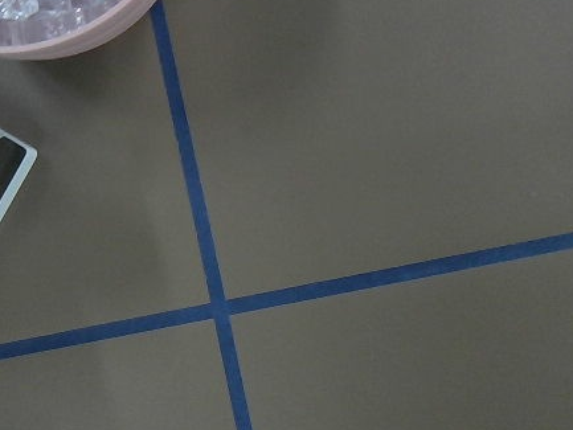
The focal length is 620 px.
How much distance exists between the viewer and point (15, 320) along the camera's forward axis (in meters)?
0.39

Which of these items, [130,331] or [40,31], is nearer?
[40,31]

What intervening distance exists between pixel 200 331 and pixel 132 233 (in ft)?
0.25

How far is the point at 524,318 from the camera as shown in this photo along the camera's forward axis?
1.300 ft

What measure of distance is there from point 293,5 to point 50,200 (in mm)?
205

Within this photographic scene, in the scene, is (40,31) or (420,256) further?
(420,256)

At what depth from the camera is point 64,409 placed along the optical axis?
392mm

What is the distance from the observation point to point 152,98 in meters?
0.40

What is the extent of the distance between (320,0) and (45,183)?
218 mm

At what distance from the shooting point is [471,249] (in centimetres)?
39.8

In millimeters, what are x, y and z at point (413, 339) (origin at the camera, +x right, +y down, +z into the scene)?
(79, 78, 395)

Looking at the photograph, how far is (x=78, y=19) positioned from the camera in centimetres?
33.6

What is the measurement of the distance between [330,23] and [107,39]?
14.5 centimetres

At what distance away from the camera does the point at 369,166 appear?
15.71 inches

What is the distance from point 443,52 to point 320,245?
0.480 ft

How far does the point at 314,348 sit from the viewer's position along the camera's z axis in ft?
1.29

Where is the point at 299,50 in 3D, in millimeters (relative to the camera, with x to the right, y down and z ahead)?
(8, -107, 401)

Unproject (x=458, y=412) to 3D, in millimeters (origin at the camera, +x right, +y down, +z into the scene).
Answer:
(106, 122, 394)

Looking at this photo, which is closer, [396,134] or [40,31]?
[40,31]

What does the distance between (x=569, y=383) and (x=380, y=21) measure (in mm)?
254

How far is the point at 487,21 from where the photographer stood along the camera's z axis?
1.321 ft
